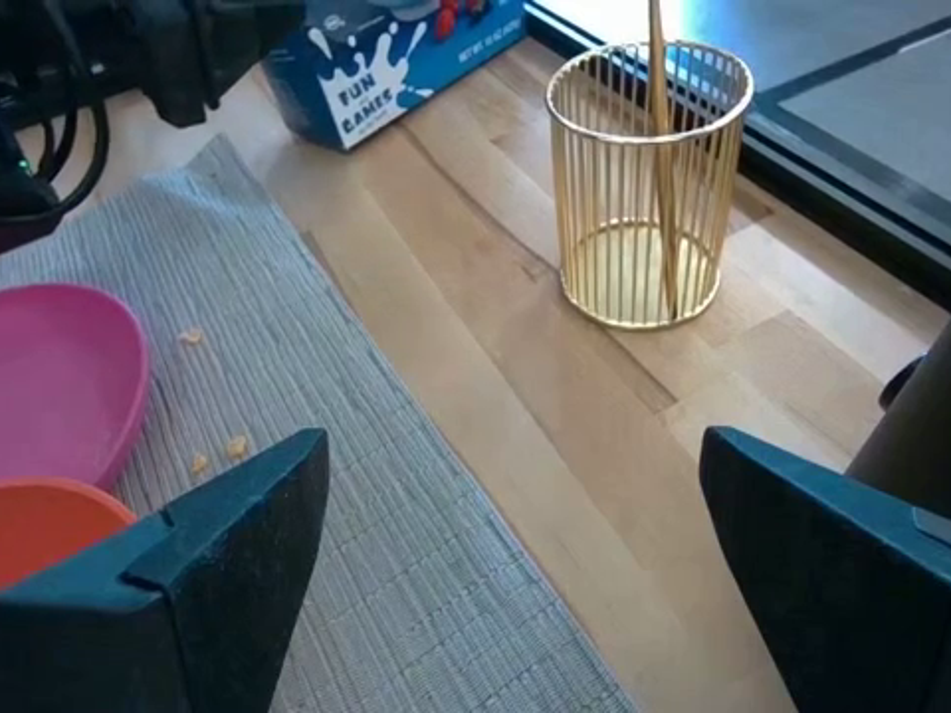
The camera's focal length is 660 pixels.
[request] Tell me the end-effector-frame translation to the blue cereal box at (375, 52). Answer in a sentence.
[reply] The gripper-frame move from the fingertips to the blue cereal box is 7.4 cm to the left, 9.2 cm up and 37.0 cm forward.
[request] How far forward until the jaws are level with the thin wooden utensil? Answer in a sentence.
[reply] In the pointing direction, the distance still to close between the jaws and the thin wooden utensil is 19.6 cm.
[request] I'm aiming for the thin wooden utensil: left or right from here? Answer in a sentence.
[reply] Relative to my fingers, the thin wooden utensil is on my right.
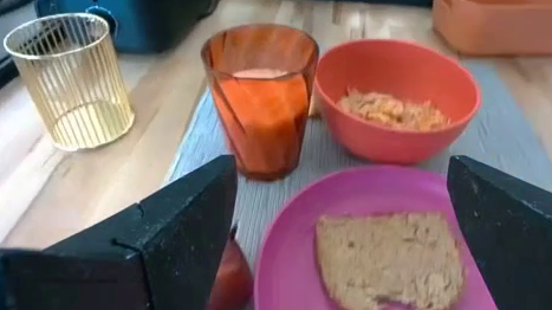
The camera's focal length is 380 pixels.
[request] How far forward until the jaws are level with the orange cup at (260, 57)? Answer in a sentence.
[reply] In the pointing direction, the distance still to close between the jaws and the orange cup at (260, 57) is 23.7 cm.
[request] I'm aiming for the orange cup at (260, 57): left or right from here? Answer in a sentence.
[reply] Relative to my fingers, the orange cup at (260, 57) is on my left.
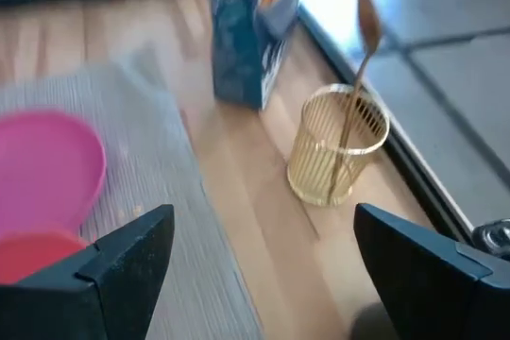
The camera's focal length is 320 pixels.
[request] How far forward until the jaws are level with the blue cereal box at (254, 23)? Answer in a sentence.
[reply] In the pointing direction, the distance still to close between the jaws and the blue cereal box is 25.9 cm.
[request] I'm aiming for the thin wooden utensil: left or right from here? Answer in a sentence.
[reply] Relative to my fingers, the thin wooden utensil is on my right.
